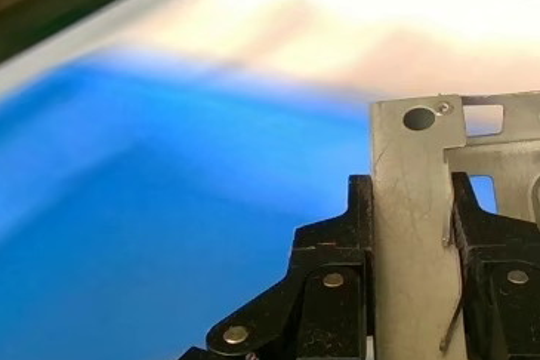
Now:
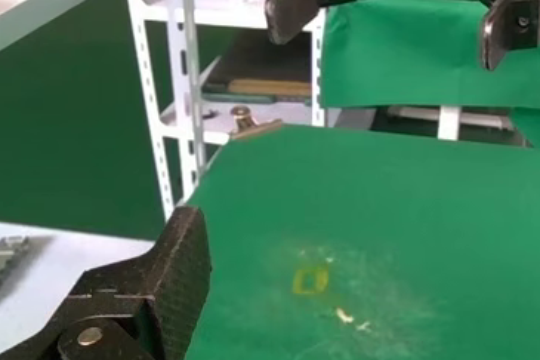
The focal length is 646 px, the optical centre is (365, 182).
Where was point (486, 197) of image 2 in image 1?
out of view
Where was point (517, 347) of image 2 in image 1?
out of view
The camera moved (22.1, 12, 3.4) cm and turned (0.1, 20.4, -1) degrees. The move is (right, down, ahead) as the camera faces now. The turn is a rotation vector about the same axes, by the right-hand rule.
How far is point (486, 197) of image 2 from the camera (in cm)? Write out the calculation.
Match in image 1: out of view, so can't triangulate
Depth ≈ 70.6 cm
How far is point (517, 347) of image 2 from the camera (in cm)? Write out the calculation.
Match in image 1: out of view, so can't triangulate
Depth ≈ 53.4 cm
